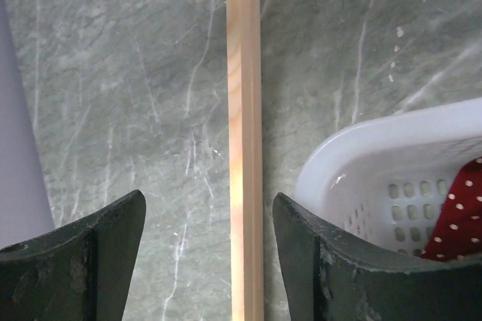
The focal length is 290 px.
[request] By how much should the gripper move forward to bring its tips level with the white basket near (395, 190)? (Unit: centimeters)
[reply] 3.5 cm
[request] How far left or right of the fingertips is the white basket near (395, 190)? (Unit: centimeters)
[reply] 13.1 cm right
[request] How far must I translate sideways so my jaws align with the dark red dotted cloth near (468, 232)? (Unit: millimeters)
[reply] 167 mm right
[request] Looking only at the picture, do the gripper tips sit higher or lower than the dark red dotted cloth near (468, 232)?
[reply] higher
